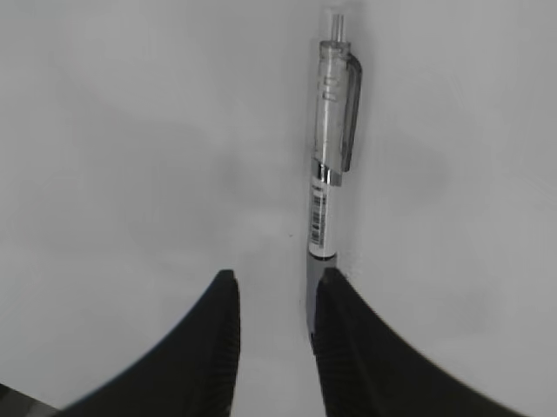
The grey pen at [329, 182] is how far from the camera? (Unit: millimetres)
about 164 millimetres
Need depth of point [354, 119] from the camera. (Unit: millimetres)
about 160 millimetres
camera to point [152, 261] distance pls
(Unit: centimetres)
about 18.6 centimetres
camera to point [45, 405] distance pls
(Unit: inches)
about 8.6 inches
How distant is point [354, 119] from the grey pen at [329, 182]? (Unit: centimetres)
about 2.5 centimetres
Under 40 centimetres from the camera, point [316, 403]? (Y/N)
Y
